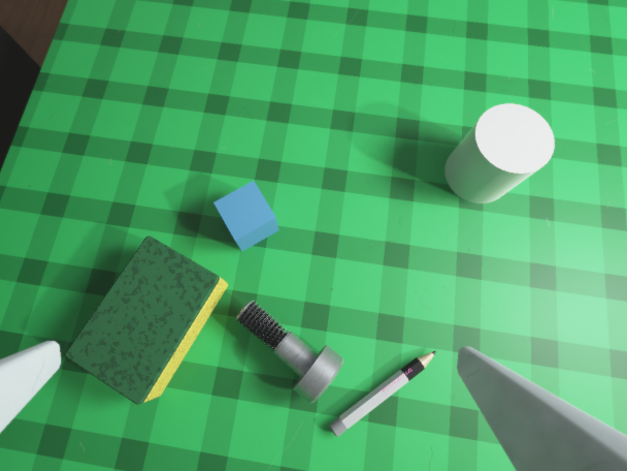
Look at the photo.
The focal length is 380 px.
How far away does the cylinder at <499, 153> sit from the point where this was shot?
About 27.1 cm.

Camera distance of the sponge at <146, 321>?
About 25.6 cm.

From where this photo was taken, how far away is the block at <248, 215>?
About 28.1 cm.

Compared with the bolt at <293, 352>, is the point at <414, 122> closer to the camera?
No.

